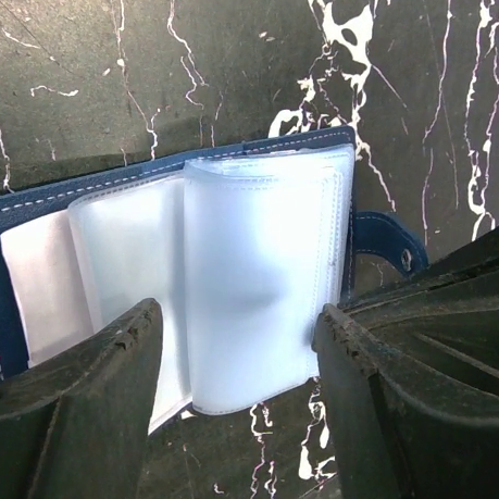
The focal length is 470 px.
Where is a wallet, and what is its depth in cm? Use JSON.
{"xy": [223, 232], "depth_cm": 15.7}
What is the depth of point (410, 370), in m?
0.089
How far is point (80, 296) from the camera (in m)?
0.149
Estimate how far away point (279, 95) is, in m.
0.179
